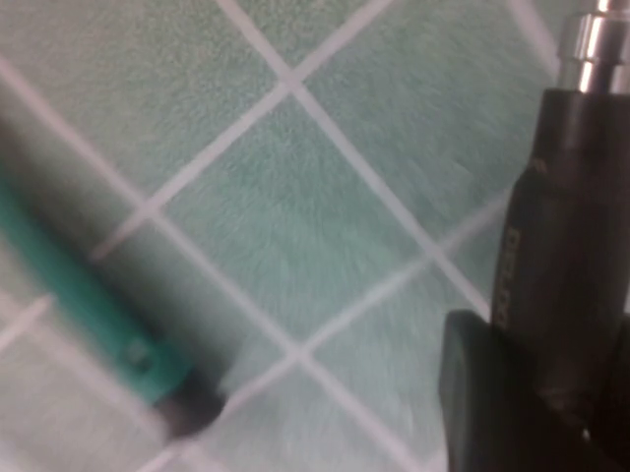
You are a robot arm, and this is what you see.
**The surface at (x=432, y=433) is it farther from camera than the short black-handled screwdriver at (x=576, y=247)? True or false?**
True.

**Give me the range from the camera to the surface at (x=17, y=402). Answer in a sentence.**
Its depth is about 7.5 inches.

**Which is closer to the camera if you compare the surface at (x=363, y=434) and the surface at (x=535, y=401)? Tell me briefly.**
The surface at (x=535, y=401), I think.

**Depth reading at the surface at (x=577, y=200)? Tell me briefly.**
Maybe 3.8 inches.

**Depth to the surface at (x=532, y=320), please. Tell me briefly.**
About 4.0 inches.

